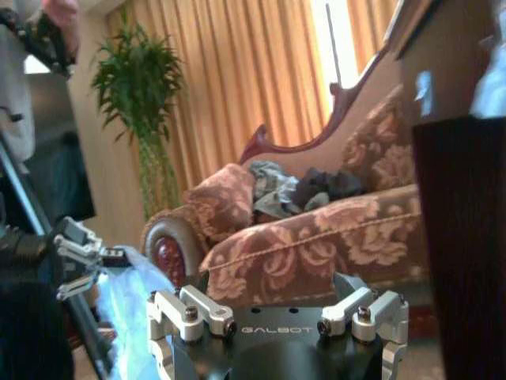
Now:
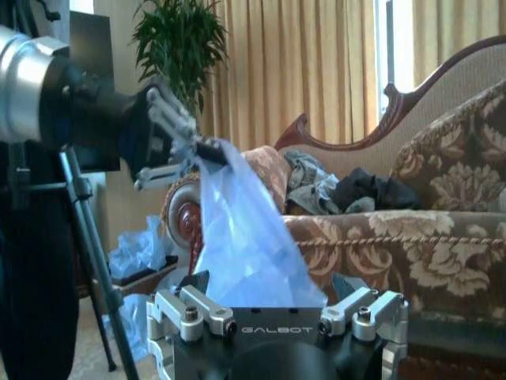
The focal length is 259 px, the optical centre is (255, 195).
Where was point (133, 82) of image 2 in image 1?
[97, 130]
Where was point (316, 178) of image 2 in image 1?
[277, 184]
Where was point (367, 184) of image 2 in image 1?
[320, 181]
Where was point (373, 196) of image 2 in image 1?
[326, 190]
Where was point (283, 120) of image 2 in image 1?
[246, 131]
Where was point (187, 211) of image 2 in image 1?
[163, 246]
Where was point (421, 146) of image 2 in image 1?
[361, 136]
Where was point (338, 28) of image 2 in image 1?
[285, 36]
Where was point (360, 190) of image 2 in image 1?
[314, 187]
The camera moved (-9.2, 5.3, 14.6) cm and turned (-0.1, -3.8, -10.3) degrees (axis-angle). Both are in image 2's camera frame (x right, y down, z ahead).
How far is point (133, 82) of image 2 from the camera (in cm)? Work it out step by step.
In image 1: (97, 130)
Lens distortion: small, but non-square pixels can throw off triangulation
Depth by eye ≈ 256.3 cm
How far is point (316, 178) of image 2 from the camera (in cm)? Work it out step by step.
In image 1: (277, 184)
Lens distortion: small
Without the rotation = (277, 184) rotated by (0.1, 3.8, 10.3) degrees = (296, 189)
Parallax in x = 296 − 316 = -20 px
Pixels from centre = 296 − 255 = 41 px
Depth = (focal length × move right − pixels from centre × move ahead) / parallax = (259 × (-9.2) − 41 × 14.6) / (-20) = (-2382.8 − 598.6) / (-20) = -2981.4 / (-20) = 149.1 cm
